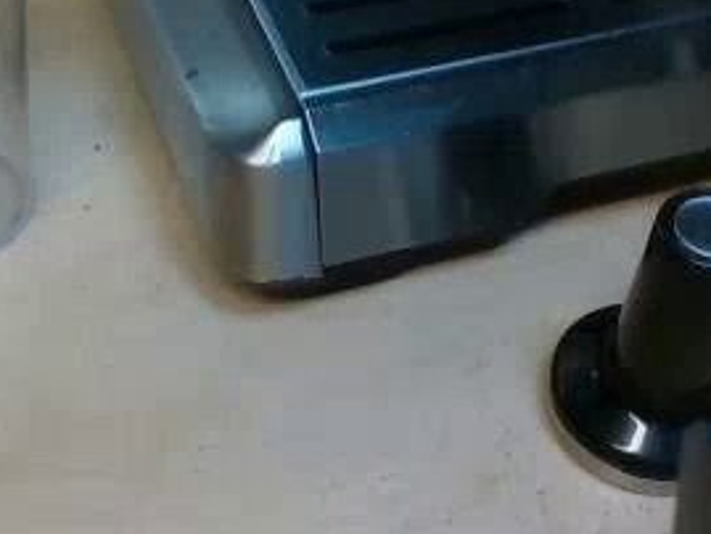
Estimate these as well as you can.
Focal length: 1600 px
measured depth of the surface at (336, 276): 41.7 centimeters
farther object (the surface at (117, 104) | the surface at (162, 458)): the surface at (117, 104)
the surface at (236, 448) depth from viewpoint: 38.2 centimeters
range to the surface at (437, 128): 38.3 centimeters
